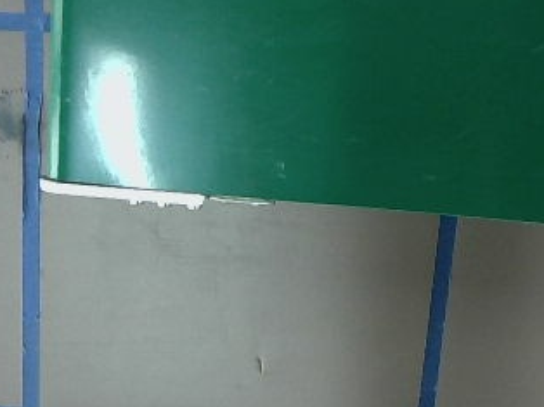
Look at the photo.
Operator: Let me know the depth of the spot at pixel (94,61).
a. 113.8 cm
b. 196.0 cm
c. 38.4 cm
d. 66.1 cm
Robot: c.
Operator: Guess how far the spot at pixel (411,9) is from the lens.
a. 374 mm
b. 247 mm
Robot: a.
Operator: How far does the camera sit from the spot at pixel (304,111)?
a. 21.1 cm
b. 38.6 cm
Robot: b.
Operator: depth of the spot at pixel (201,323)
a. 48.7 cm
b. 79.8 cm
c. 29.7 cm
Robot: a.
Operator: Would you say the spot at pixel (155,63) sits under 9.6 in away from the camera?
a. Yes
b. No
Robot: b.
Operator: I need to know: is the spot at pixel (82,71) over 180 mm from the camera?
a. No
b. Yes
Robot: b.
